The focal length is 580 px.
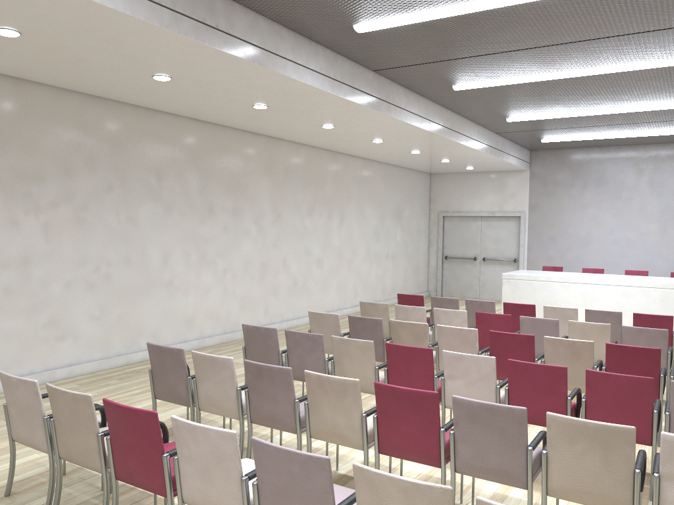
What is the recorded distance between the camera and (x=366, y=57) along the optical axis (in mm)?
7181

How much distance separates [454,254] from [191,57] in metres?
11.9

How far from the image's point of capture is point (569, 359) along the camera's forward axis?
18.2 feet

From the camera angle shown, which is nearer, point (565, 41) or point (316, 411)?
point (316, 411)

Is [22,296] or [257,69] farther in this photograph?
[22,296]

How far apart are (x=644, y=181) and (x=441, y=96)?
7261 mm

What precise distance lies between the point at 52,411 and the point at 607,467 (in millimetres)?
3282

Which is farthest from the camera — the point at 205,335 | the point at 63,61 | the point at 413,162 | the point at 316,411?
the point at 413,162

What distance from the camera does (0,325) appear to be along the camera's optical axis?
21.2 ft

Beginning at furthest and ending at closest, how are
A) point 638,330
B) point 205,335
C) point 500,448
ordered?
point 205,335 → point 638,330 → point 500,448

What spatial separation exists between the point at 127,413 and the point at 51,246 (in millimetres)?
4461

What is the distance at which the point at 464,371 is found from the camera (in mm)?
4791

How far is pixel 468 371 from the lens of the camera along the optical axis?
4768 mm

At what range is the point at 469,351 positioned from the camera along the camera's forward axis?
6.06 metres

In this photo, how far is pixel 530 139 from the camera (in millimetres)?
13229

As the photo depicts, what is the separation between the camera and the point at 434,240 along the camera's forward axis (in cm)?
1660

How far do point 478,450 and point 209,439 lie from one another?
162 cm

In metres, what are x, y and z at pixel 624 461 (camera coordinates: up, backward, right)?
(-1.10, -3.08, 1.52)

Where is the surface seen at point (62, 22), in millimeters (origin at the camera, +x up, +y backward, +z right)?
(1850, -4682, -2204)

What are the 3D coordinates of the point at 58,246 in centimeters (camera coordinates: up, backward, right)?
(7, -703, -335)

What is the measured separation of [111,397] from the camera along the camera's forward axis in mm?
6373

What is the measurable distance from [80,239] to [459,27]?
5114 mm

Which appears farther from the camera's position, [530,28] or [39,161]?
[39,161]
